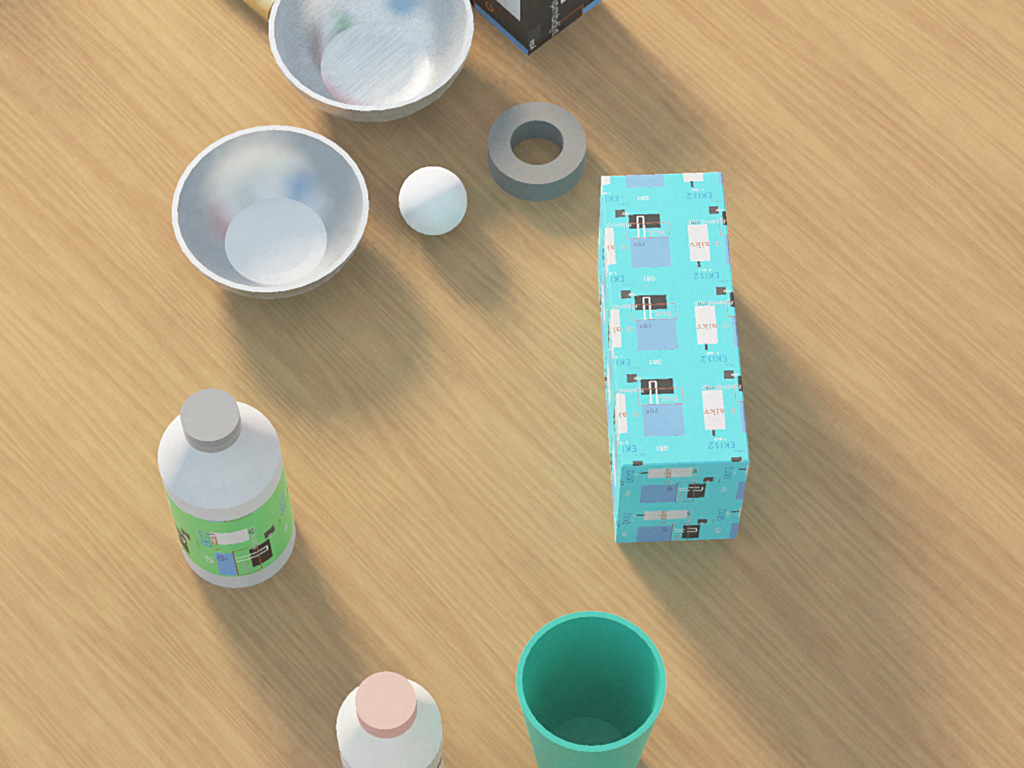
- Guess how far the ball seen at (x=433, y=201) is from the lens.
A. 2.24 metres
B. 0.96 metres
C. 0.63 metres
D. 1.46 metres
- D
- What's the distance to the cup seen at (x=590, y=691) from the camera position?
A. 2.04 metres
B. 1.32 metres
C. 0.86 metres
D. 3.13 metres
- B
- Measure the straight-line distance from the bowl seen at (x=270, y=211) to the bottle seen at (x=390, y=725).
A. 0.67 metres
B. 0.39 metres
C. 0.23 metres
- B
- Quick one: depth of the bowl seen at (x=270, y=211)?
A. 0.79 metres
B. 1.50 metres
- B
